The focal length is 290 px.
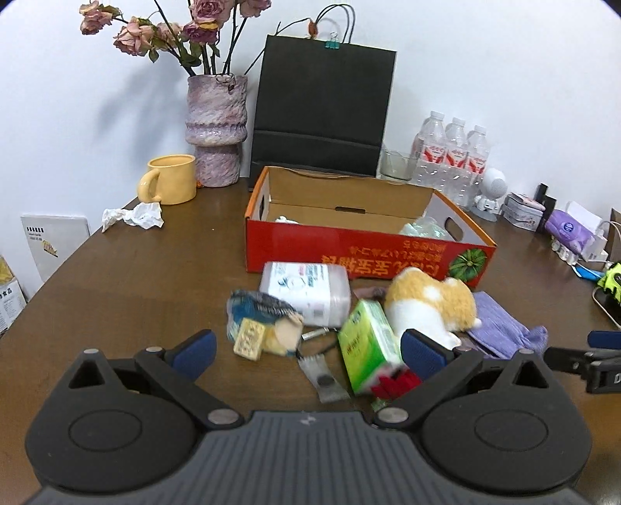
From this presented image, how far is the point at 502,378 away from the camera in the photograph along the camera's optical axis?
67mm

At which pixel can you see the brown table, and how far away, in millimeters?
(136, 279), 310 millimeters

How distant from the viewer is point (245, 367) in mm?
234

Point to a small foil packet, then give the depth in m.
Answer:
(324, 378), 0.226 m

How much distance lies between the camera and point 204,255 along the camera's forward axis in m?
0.371

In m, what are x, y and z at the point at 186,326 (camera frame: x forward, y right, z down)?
(0.264, -0.121, 0.064)

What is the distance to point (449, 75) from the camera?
0.534 metres

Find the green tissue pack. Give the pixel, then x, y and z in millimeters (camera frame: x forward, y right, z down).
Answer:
[368, 349], at (216, 47, 69)

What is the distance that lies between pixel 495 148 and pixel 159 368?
0.849 m

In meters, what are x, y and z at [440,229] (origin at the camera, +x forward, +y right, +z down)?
(0.373, 0.184, -0.043)

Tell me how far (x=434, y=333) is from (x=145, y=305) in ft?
0.949

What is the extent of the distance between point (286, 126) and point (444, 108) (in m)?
0.395

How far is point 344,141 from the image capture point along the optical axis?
1.750ft

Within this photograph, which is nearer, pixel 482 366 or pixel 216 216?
pixel 482 366

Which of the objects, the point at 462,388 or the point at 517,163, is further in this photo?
the point at 517,163

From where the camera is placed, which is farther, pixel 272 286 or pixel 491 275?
pixel 491 275

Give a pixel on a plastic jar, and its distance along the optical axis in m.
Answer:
(307, 291), 0.262 m

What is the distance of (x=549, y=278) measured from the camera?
43.3 cm

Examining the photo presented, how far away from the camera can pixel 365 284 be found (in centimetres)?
35.3

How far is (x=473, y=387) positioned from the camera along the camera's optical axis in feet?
0.263

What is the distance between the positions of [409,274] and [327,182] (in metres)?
0.291
